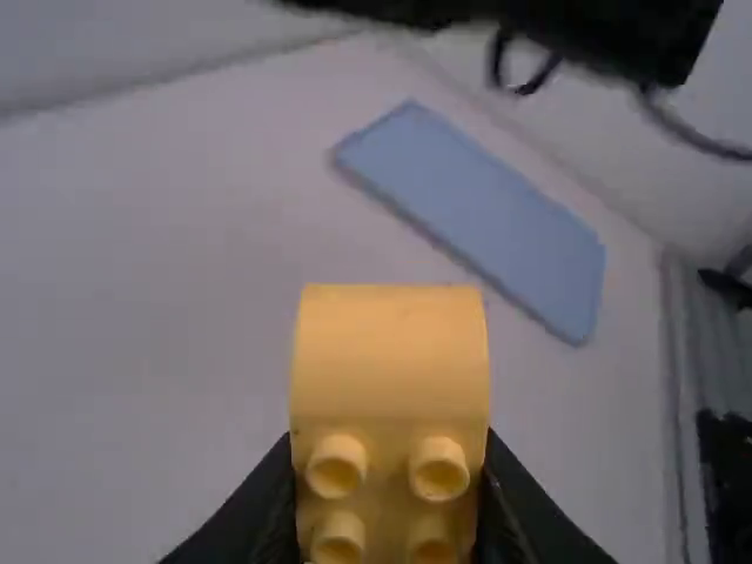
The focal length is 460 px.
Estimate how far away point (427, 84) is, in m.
0.84
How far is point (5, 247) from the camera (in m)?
0.31
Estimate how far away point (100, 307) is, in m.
0.31
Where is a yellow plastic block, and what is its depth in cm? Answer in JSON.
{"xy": [390, 351], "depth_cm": 7.4}
